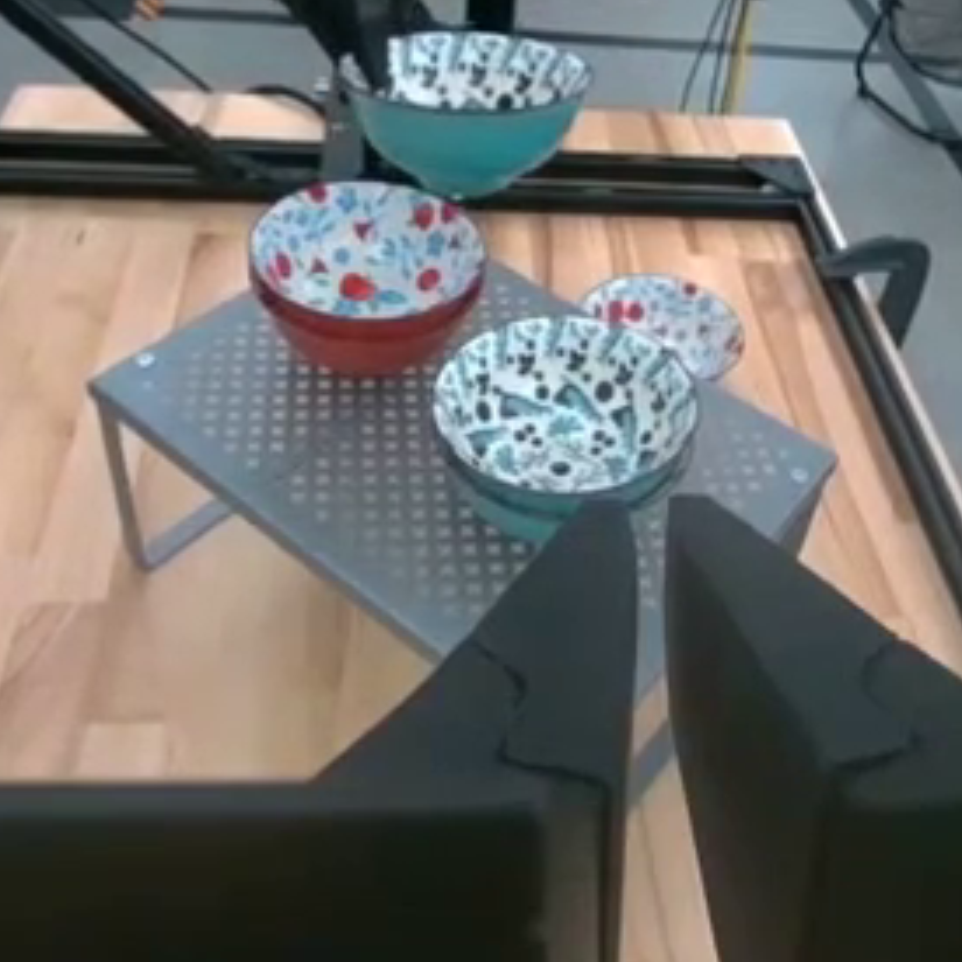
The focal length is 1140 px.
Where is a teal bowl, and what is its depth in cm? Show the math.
Position in the image: (467, 120)
Edge pixels: (355, 115), (575, 115)
Size in the image = 575 - 355 = 220 px
Physical size ~ 11.1 cm
Depth = focal length * physical size / size in the image = 1140 * 11.1 / 220 = 57.5 cm
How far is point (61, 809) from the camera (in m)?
0.035
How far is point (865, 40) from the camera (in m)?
3.095
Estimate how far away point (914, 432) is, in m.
0.818
